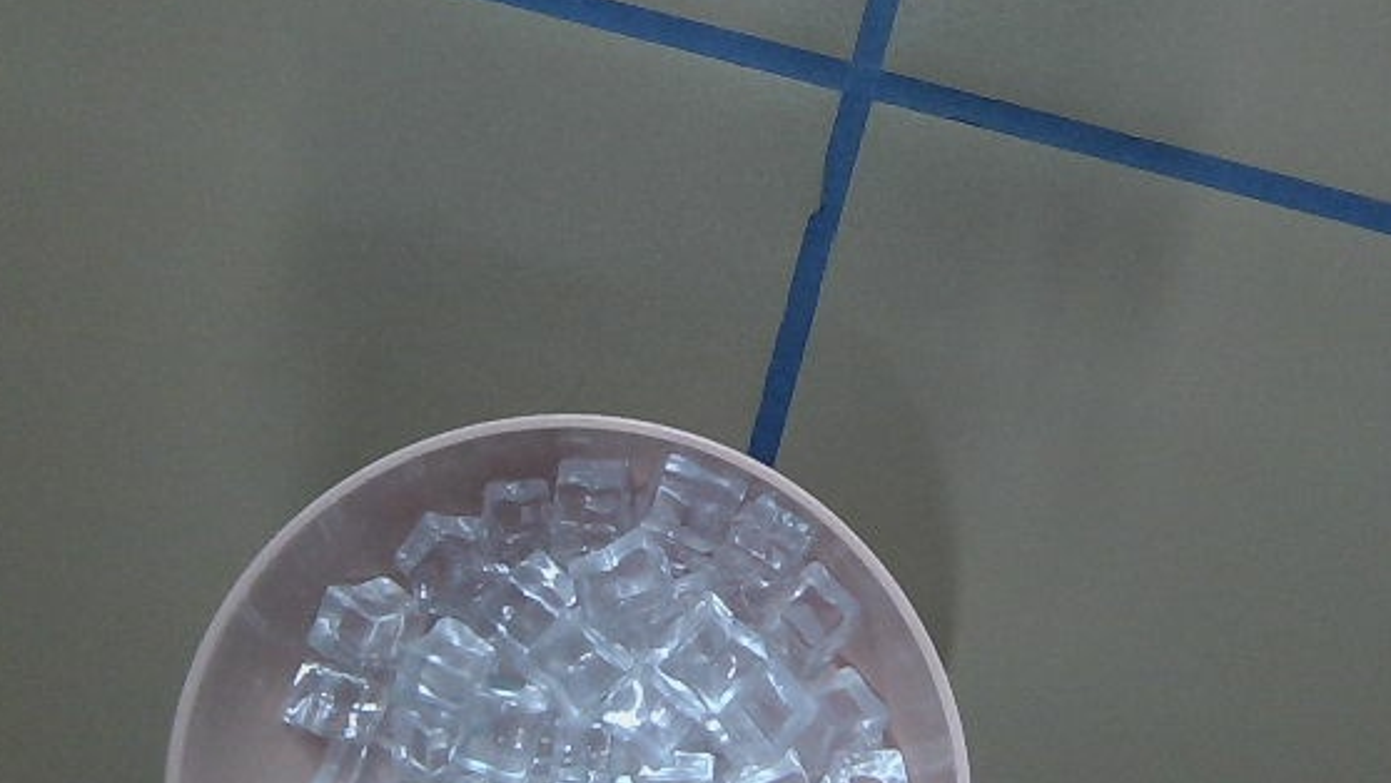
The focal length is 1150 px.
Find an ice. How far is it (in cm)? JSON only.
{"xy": [332, 701], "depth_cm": 33.5}
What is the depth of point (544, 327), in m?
0.382
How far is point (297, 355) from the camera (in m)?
0.383
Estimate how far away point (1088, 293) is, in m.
0.380
